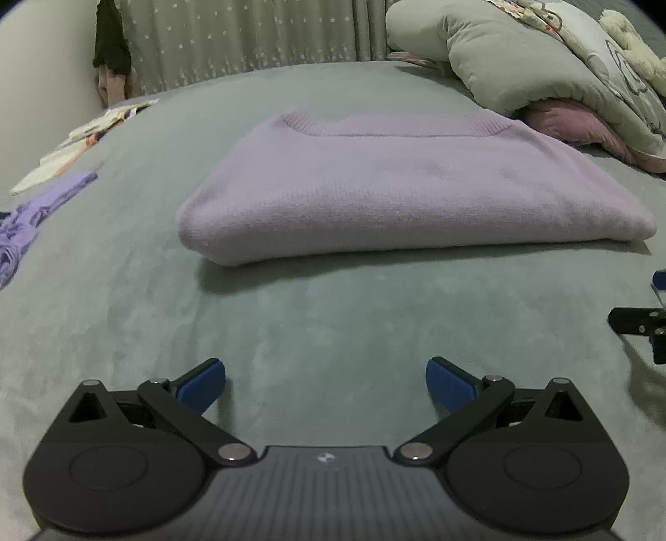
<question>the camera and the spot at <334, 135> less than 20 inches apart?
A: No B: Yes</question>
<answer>B</answer>
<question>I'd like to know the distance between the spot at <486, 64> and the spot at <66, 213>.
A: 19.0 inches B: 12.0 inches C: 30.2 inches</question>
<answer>C</answer>
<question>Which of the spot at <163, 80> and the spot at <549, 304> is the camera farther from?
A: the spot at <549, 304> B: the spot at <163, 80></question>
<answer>B</answer>
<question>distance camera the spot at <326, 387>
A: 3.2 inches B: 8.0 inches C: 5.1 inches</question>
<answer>C</answer>
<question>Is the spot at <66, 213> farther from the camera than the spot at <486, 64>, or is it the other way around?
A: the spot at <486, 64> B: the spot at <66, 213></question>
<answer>A</answer>
